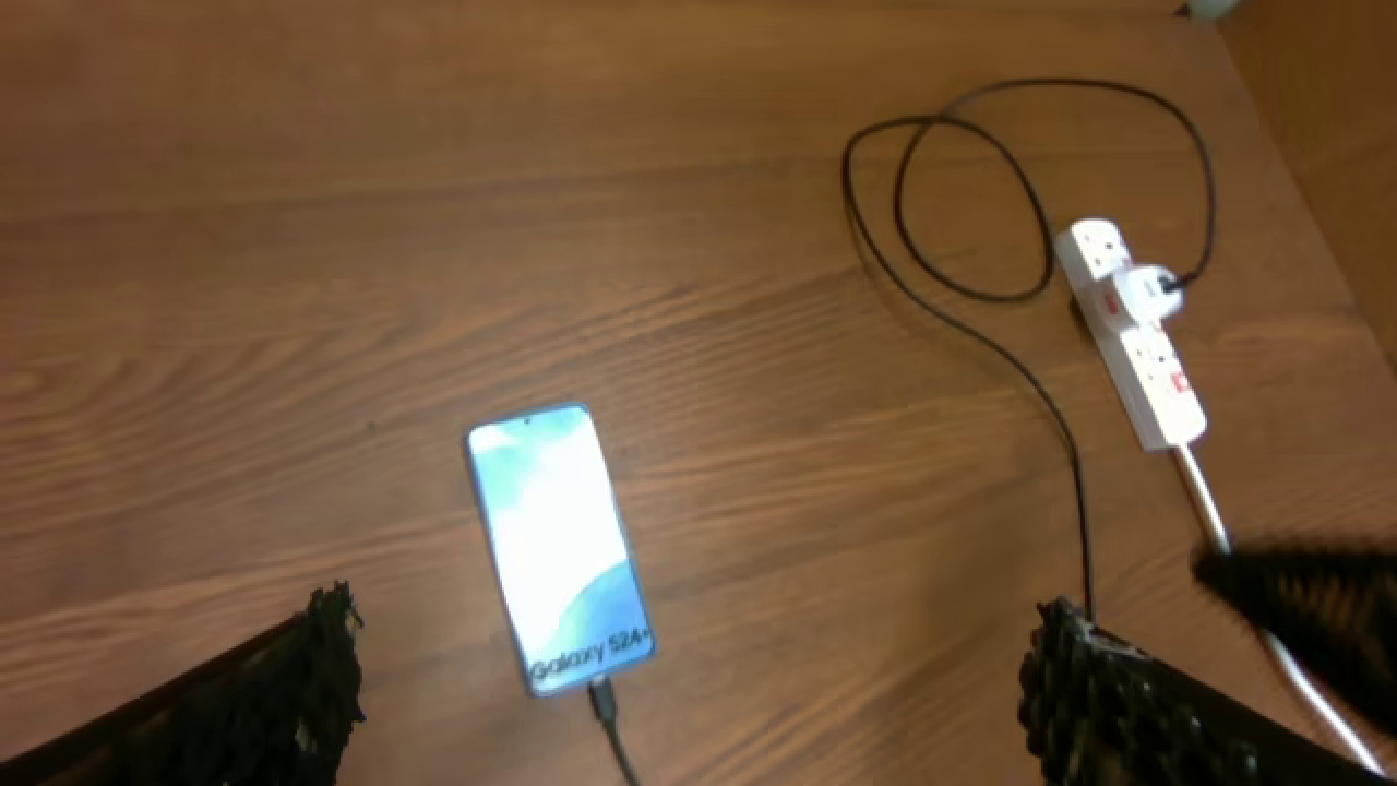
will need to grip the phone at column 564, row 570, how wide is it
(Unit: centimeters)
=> roughly 7.6 centimeters
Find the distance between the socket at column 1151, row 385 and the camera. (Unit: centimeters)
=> roughly 58.9 centimeters
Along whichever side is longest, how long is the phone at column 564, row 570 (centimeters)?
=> roughly 15.8 centimeters
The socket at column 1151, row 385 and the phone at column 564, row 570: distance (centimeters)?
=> roughly 50.2 centimeters
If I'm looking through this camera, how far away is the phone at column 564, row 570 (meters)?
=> roughly 0.409 meters
